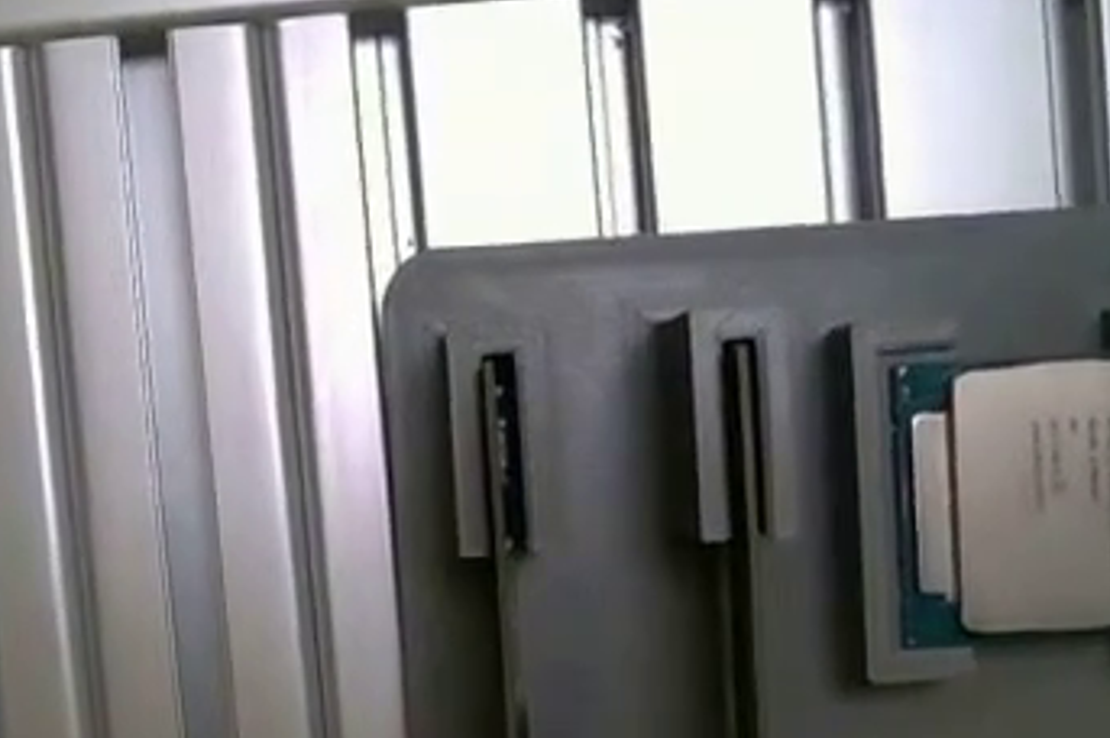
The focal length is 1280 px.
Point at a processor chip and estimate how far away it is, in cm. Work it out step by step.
Pixel: (1079, 506)
Endpoints: (1068, 364), (1086, 626)
Apparent size = √((1086 − 1068)² + (626 − 364)²) = 263 px
Physical size ≈ 4.2 cm
Distance = focal length × physical size ÷ apparent size = 1280 × 4.2 ÷ 263 = 20.4 cm
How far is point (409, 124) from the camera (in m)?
0.221
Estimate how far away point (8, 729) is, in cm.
22.5
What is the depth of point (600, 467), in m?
0.215
